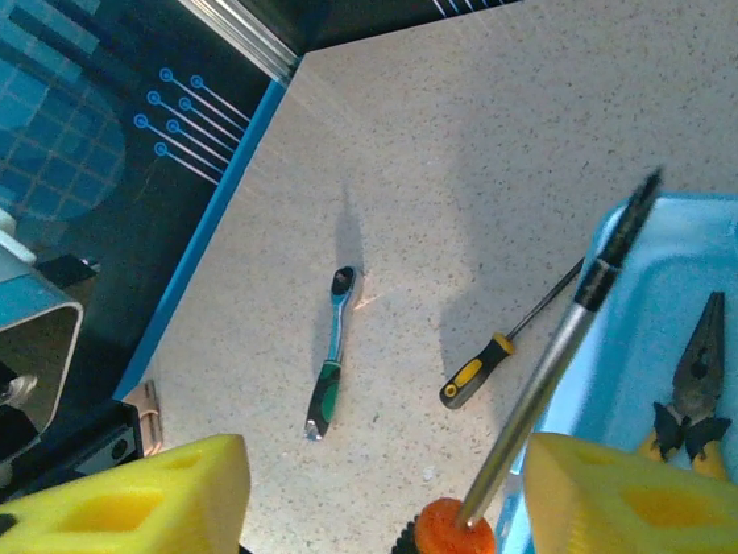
Q: what is distance of pixel x=525, y=257 to the camera
Use inches.
A: 14.4 in
Q: What's the depth to the table at x=481, y=145? Use inches.
A: 17.2 in
Q: Work out how far pixel x=367, y=86 is from the camera's viewpoint. Use inches.
A: 23.5 in
Q: Taking depth into account, what's the distance between the table at x=481, y=145 and the ratchet at x=328, y=369? Use inches.
A: 9.0 in
Q: Estimate depth: the ratchet at x=328, y=369. Use inches.
A: 16.9 in
Q: From the camera, how far is pixel x=256, y=34? Use inches.
A: 29.2 in
Q: So how far is pixel x=182, y=165 from pixel x=197, y=426? Use inches.
A: 15.0 in
